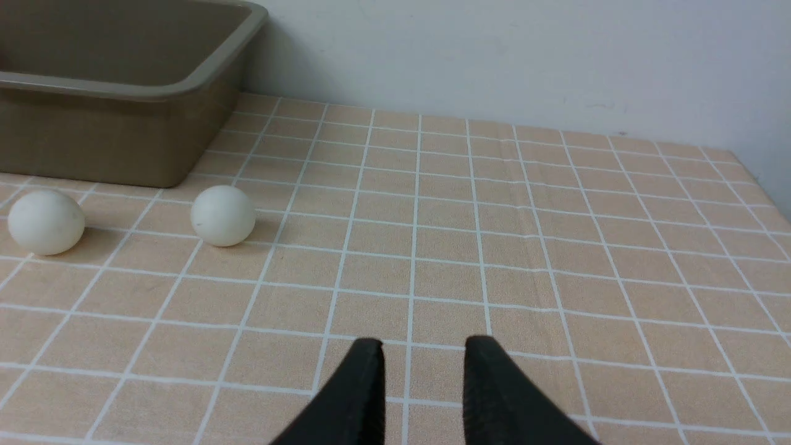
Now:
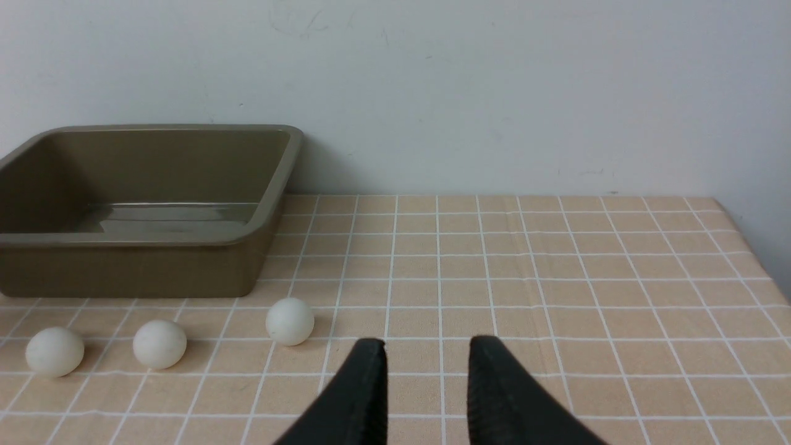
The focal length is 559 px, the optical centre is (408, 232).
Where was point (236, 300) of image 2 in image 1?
[159, 191]
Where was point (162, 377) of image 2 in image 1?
[46, 266]
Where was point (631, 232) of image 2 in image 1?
[642, 174]
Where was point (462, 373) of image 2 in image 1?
[437, 299]
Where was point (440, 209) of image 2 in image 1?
[423, 128]
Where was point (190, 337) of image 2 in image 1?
[92, 224]
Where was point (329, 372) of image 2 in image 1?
[267, 282]
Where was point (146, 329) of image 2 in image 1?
[28, 198]
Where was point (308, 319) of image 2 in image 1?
[248, 217]
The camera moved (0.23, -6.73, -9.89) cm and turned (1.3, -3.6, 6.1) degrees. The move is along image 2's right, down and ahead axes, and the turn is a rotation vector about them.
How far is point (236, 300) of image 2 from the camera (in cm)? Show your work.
Match in image 1: (159, 191)
Lens distortion: small
Without the rotation = (159, 191) rotated by (-1.3, 3.6, -6.1) degrees = (198, 229)
Shift in y = 229 − 300 = -71 px
Pixels from centre = 229 − 232 = -3 px
Depth = (focal length × move down − pixels from centre × move ahead) / shift = (559 × (-6.73) − (-3) × (-9.89)) / (-71) = (-3762.07 − 29.67) / (-71) = -3791.74 / (-71) = 53.4 cm
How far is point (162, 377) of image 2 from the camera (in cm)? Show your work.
Match in image 1: (46, 266)
Lens distortion: small
Without the rotation = (46, 266) rotated by (-1.3, 3.6, -6.1) degrees = (99, 312)
Shift in y = 312 − 377 = -65 px
Pixels from centre = 312 − 232 = 80 px
Depth = (focal length × move down − pixels from centre × move ahead) / shift = (559 × (-6.73) − 80 × (-9.89)) / (-65) = (-3762.07 − (-791.2)) / (-65) = -2970.87 / (-65) = 45.7 cm
